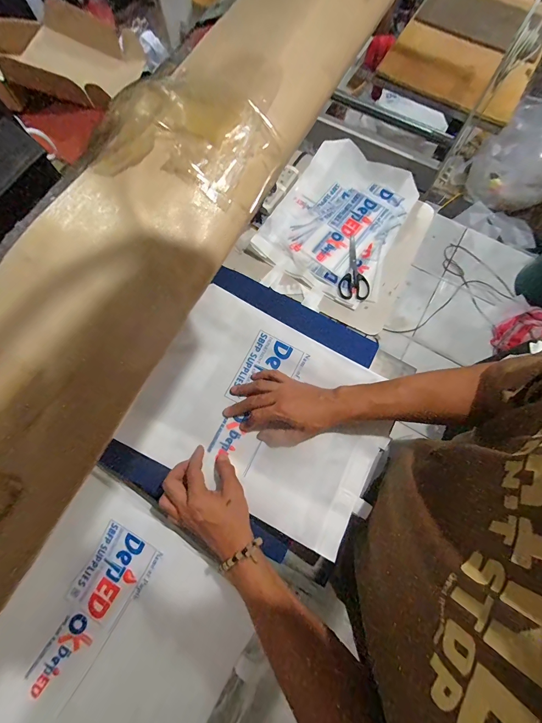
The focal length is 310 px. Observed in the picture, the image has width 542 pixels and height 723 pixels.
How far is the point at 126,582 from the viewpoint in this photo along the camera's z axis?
454mm

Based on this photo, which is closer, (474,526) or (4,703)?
(474,526)

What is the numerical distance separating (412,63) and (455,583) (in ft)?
3.828

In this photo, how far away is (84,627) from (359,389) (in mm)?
518

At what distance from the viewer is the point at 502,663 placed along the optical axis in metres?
0.185

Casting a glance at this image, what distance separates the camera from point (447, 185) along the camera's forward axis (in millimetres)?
1572

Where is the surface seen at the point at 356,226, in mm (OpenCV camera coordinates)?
(206, -323, 732)

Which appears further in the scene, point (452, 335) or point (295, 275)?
point (452, 335)

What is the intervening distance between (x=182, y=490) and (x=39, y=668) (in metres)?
0.300

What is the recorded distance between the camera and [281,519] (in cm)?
43.1

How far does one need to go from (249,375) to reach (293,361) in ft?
0.252

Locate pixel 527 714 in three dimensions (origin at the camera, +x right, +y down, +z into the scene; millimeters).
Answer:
(141, 194, 165)

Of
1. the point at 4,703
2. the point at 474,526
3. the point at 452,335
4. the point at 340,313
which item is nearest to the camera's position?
the point at 474,526

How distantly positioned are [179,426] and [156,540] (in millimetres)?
167

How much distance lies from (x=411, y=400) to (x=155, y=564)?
43.6 centimetres

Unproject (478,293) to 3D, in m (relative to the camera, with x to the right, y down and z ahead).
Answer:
(1.021, -0.334, 1.488)

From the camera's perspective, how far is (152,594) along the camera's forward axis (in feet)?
1.447

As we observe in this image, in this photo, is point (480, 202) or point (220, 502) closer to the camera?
point (220, 502)

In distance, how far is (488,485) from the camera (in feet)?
0.945

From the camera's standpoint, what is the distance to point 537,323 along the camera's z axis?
1.355 metres

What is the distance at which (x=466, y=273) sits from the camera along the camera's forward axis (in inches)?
60.03

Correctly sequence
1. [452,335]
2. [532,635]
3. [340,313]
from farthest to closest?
[452,335] → [340,313] → [532,635]

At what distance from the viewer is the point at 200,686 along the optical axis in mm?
408
